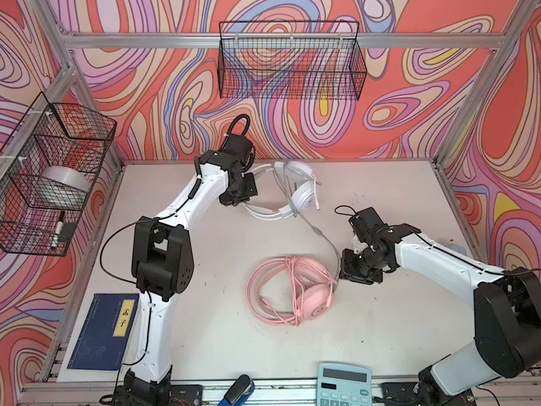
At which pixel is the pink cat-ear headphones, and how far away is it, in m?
(313, 287), 0.828 m
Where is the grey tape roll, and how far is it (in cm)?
(68, 188), 71.3 cm
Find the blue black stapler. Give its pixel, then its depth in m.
(244, 386), 0.722 m
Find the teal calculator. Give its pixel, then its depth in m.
(344, 392), 0.742 m
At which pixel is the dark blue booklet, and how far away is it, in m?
(102, 337), 0.830 m
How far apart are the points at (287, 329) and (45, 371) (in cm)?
60.2
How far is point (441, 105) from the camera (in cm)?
112.5
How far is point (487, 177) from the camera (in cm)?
102.8
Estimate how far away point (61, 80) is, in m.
0.910
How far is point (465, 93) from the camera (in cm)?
108.6
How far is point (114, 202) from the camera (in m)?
1.126
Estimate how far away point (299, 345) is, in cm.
83.0
